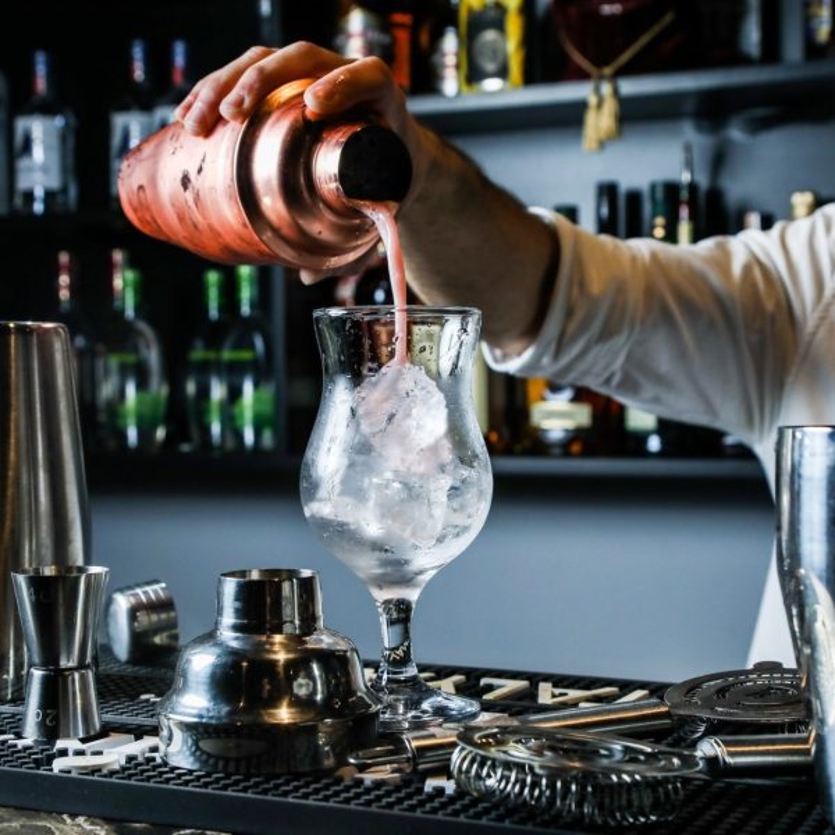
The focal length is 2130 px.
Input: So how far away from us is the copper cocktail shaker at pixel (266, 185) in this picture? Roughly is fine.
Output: Approx. 4 feet.
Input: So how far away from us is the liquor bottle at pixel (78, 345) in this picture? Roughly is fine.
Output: Approx. 8 feet.
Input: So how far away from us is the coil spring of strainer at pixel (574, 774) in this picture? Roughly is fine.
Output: Approx. 3 feet.
